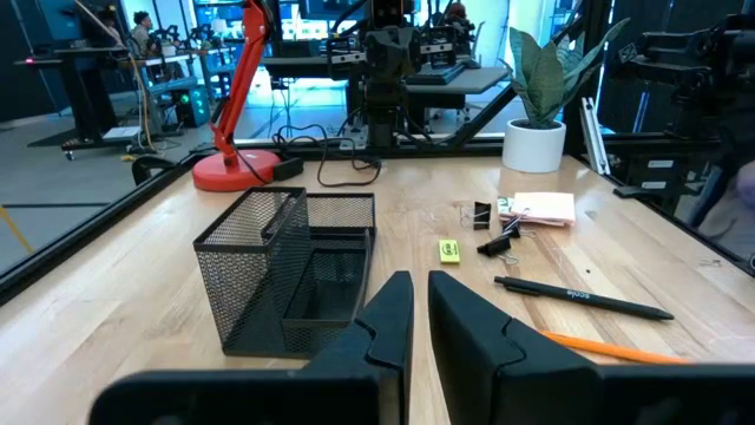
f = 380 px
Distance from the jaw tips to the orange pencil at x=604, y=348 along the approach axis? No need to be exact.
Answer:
14 cm.
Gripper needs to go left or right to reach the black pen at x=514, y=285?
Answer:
Right.
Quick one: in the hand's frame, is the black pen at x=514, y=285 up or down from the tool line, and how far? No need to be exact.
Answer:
Down 13 cm.
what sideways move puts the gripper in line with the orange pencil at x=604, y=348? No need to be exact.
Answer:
Right 16 cm.
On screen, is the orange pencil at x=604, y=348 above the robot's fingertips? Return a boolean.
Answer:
False.
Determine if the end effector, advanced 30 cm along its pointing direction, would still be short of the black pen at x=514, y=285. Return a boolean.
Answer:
False
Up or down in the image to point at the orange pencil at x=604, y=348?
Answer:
Down.
